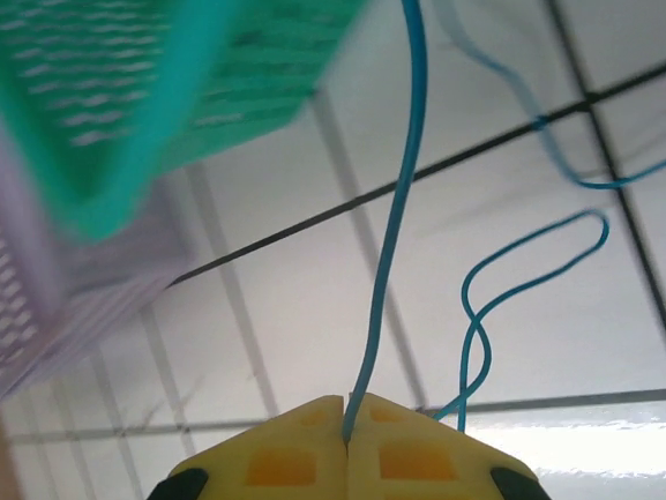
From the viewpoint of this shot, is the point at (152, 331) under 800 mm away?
Yes
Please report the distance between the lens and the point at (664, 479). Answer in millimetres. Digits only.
153
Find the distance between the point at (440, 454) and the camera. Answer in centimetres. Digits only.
6.8
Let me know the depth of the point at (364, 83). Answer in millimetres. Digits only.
196
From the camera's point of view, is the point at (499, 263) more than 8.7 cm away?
Yes
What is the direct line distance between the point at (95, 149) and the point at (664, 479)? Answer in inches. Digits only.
9.2
